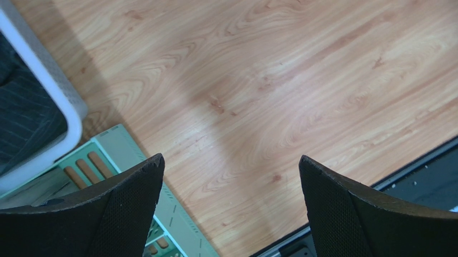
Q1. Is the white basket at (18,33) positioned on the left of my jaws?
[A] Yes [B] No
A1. A

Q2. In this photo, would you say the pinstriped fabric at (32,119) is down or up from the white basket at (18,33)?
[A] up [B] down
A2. B

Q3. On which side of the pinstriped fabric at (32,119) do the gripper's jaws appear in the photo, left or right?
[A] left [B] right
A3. B

